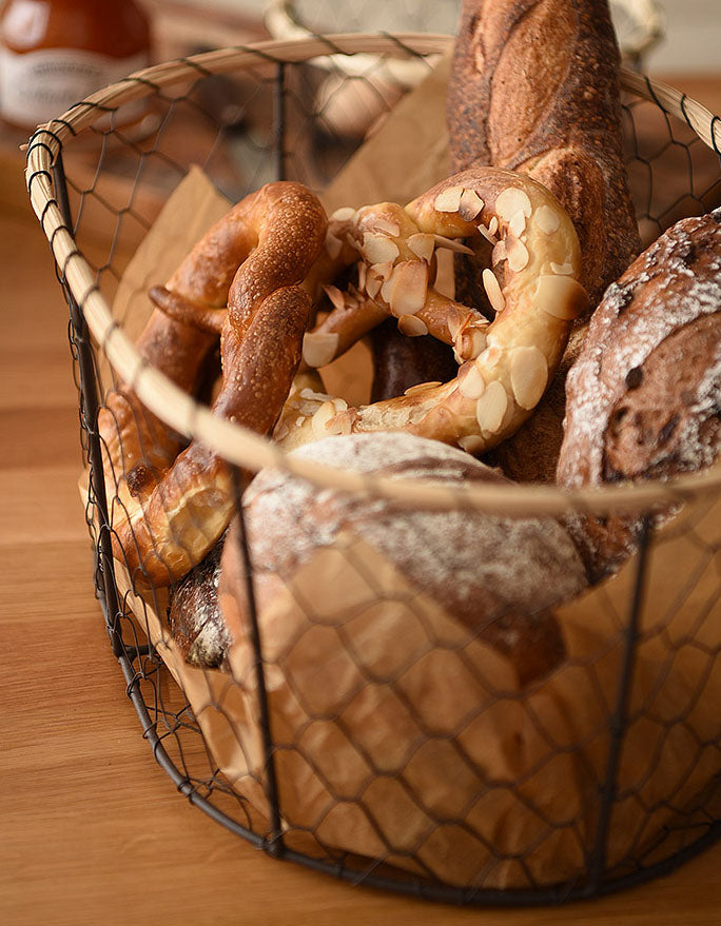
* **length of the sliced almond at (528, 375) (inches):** 0.8
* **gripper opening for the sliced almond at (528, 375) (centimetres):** 1.3
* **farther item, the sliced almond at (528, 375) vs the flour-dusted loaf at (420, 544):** sliced almond
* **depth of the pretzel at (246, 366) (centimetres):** 54.7
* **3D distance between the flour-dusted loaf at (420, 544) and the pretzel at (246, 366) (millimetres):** 111
